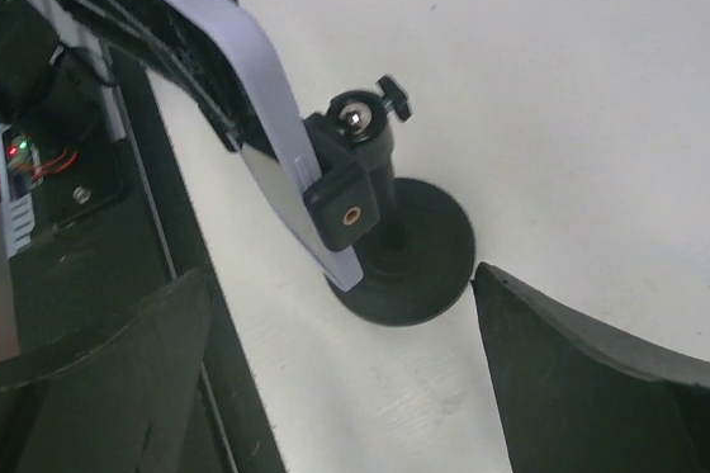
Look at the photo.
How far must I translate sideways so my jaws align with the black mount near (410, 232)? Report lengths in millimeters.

right 45 mm

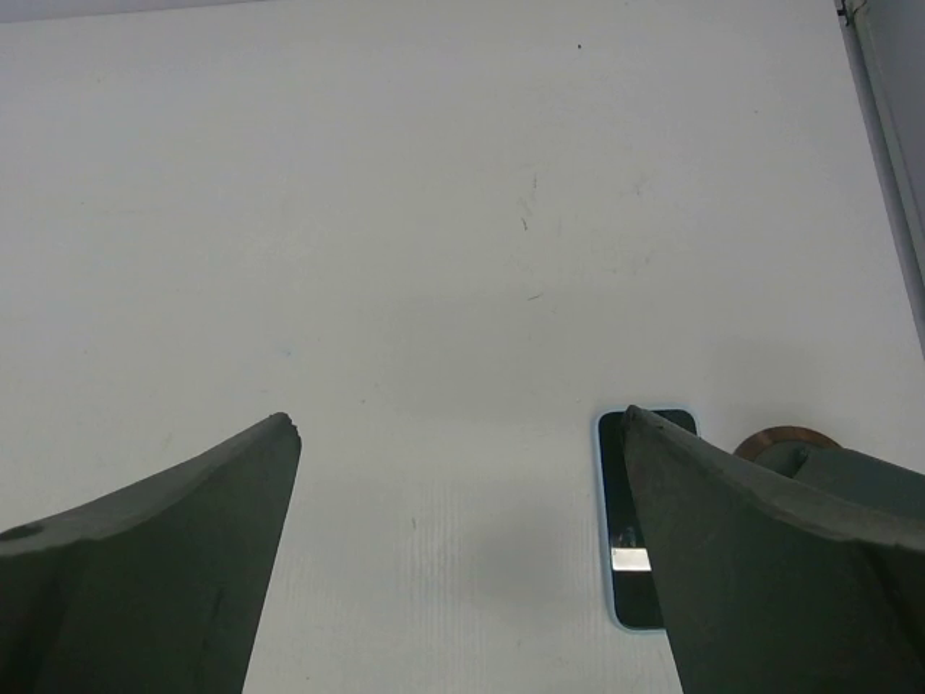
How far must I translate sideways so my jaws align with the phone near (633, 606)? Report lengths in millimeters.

right 112 mm

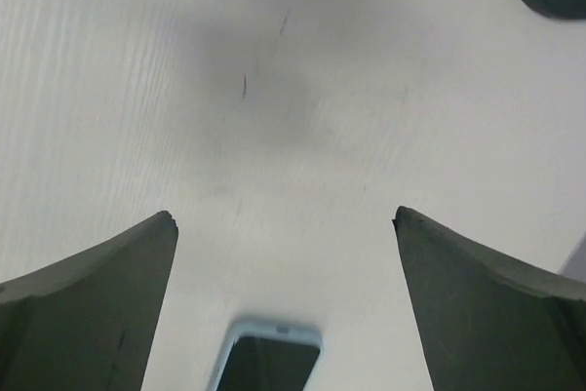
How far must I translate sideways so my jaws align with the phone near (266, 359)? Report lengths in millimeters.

left 16 mm

